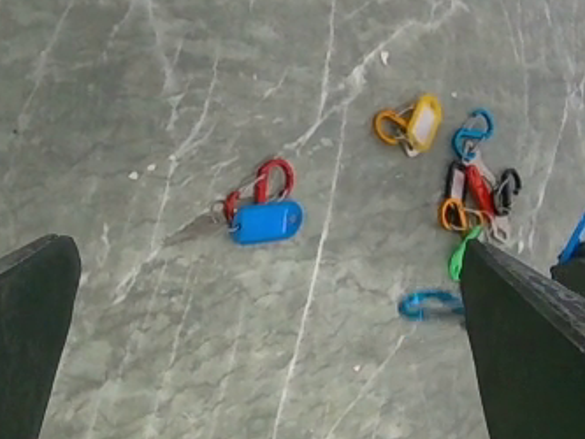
Counting only the direction the gripper points, the blue carabiner at pixel (411, 308) is ahead of the jaw tips by 140 mm.
Along the gripper's pointing direction, the red clip at pixel (259, 183) lies ahead of the fingertips by 157 mm.
To line the gripper up with the red clip at pixel (259, 183), it needs to move 23 mm left.
To bring the tool in line with the blue carabiner at pixel (411, 308), nudge it right.
